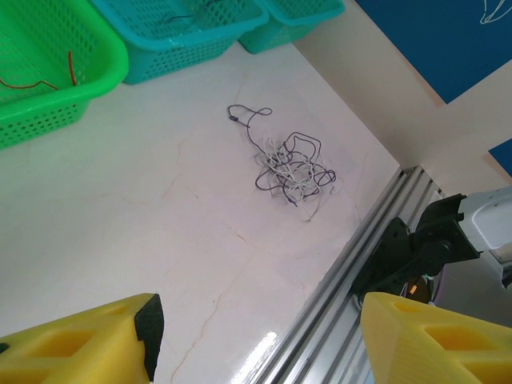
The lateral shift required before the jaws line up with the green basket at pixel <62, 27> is 214 mm left.
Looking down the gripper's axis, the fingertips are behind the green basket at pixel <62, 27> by 311 mm.
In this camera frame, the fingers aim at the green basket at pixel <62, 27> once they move up.
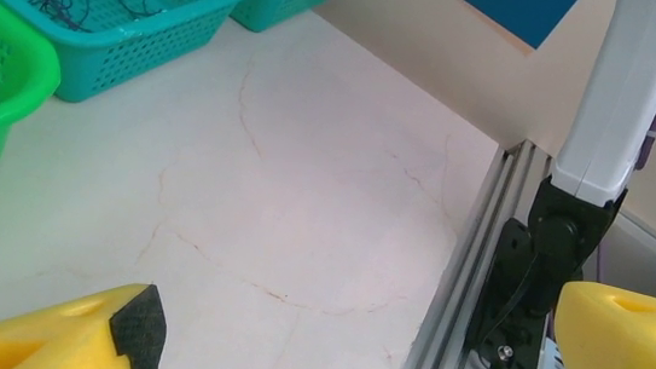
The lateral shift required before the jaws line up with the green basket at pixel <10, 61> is 249 mm left.
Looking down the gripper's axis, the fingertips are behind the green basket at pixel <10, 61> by 255 mm.
